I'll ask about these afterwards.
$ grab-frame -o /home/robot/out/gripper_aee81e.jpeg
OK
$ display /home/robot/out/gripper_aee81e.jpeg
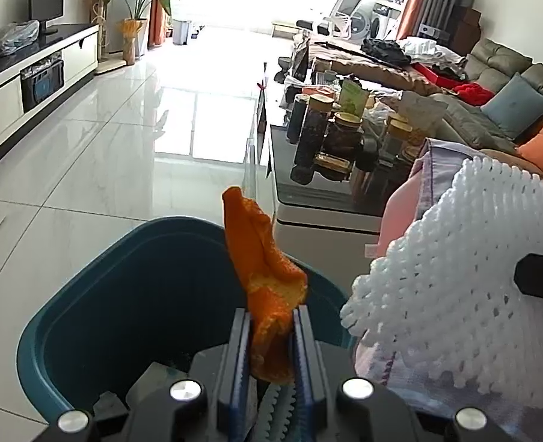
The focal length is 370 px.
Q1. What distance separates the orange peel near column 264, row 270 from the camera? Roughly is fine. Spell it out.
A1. fourteen centimetres

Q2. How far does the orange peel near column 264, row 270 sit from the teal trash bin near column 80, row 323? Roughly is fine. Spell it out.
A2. twenty-two centimetres

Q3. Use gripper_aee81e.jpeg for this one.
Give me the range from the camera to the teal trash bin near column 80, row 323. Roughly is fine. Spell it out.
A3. twenty-seven centimetres

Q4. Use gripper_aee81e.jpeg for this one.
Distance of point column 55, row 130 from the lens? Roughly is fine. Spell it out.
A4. one hundred seventy-one centimetres

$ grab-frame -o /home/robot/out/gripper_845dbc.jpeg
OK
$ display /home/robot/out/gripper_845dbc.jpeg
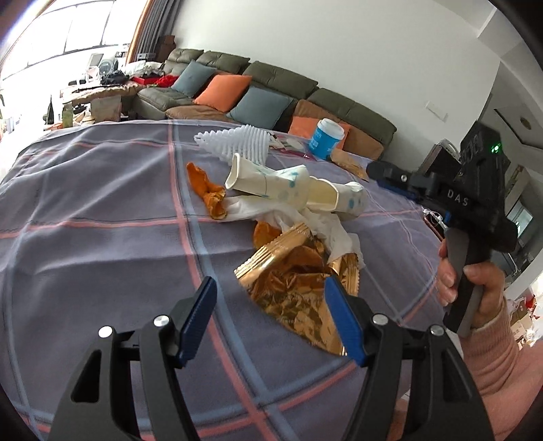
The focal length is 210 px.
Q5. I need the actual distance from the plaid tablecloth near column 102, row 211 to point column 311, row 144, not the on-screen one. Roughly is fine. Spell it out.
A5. thirty-nine centimetres

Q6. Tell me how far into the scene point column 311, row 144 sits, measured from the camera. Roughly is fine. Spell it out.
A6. forty-one centimetres

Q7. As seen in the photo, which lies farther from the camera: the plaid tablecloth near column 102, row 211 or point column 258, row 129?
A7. point column 258, row 129

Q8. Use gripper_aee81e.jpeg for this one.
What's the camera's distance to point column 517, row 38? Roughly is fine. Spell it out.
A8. two hundred thirty-two centimetres

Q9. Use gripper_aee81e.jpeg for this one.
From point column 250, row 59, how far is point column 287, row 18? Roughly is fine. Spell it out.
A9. one hundred thirty-eight centimetres

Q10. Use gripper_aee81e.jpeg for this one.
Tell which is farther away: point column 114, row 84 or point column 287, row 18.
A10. point column 287, row 18

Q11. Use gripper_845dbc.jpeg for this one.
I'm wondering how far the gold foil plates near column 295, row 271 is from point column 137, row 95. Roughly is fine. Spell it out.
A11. two hundred thirty centimetres

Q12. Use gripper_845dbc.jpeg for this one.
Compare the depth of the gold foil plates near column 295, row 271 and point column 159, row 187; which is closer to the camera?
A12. the gold foil plates near column 295, row 271

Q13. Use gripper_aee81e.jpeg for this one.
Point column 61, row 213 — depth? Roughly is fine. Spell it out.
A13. one hundred twenty-four centimetres

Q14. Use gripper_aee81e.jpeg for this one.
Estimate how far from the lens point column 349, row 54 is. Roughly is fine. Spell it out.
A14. two hundred forty centimetres

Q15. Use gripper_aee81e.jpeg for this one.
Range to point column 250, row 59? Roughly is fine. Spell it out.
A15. three hundred thirty-five centimetres

